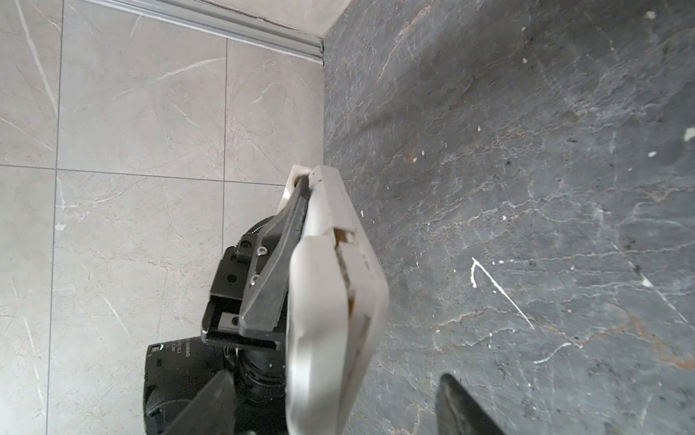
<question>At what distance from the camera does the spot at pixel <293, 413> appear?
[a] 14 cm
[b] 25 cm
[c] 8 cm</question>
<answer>[c]</answer>
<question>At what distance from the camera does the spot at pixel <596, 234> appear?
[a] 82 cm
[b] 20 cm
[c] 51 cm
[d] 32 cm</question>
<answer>[b]</answer>
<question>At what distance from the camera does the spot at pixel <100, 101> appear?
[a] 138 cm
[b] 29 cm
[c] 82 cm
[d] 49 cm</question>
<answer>[d]</answer>
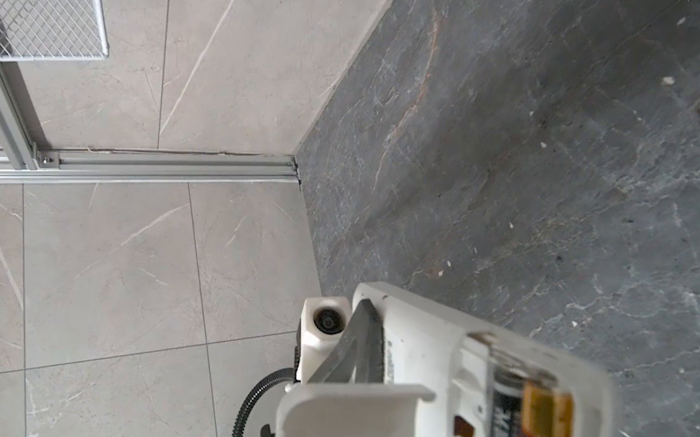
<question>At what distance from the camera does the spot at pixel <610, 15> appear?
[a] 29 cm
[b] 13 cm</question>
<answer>[a]</answer>
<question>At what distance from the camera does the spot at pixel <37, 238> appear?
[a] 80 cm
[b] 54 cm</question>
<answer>[b]</answer>
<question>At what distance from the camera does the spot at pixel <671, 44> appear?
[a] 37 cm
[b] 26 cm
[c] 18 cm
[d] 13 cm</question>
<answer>[b]</answer>
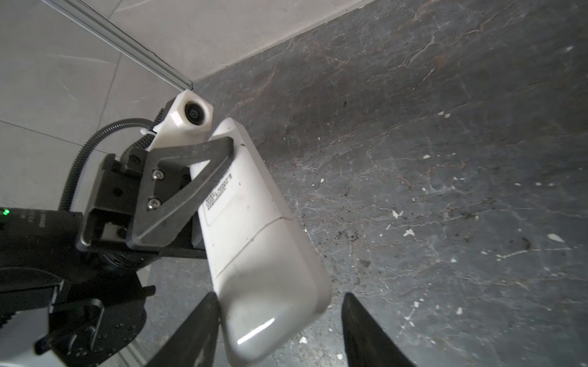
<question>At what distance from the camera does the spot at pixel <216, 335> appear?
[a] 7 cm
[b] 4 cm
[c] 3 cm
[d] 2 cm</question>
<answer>[a]</answer>
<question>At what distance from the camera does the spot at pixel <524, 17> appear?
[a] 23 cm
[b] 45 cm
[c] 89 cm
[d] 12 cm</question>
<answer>[a]</answer>
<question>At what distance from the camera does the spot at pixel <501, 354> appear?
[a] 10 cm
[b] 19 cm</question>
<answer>[b]</answer>
